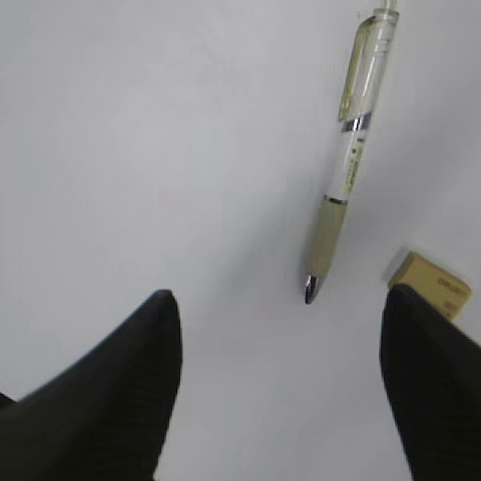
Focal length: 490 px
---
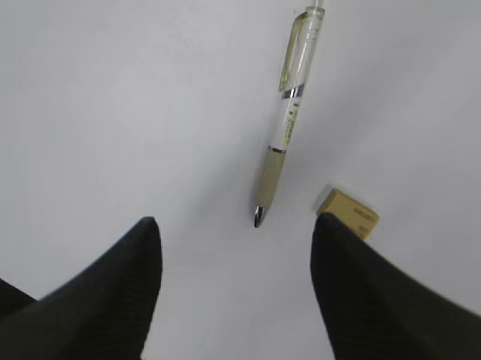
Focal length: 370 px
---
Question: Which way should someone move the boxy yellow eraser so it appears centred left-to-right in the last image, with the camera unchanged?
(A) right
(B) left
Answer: B

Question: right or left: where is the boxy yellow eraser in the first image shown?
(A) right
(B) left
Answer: A

